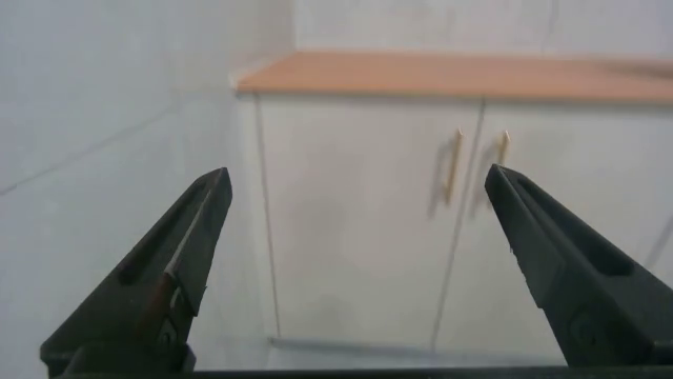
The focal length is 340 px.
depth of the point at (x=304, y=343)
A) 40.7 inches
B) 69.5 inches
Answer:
A
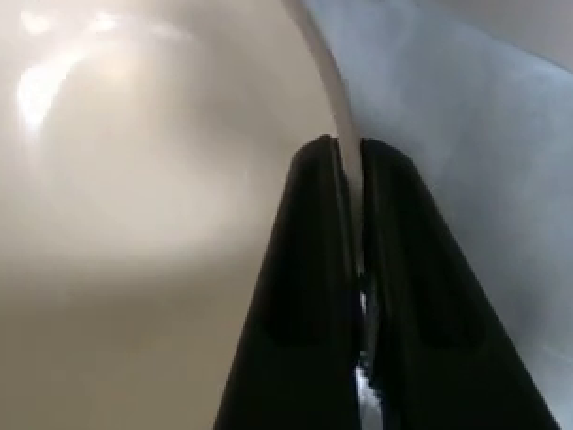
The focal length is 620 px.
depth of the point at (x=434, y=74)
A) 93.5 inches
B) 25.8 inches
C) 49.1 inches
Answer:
B
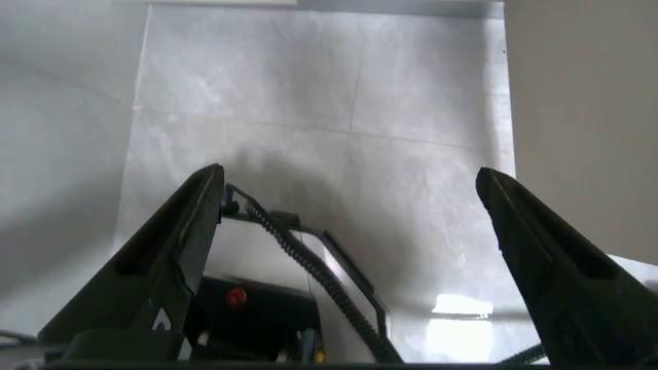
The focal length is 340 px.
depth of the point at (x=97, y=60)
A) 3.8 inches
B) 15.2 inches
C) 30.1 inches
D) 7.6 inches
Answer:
C
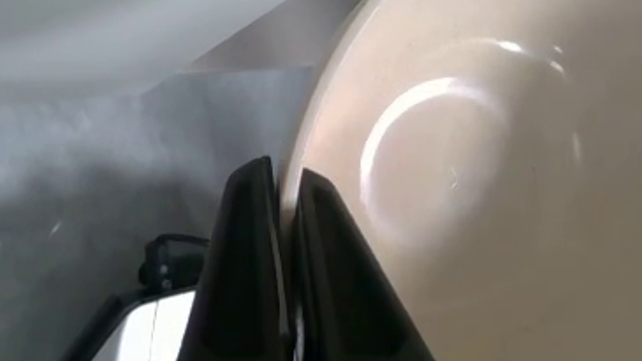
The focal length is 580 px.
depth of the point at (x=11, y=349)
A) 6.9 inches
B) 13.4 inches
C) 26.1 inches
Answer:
C
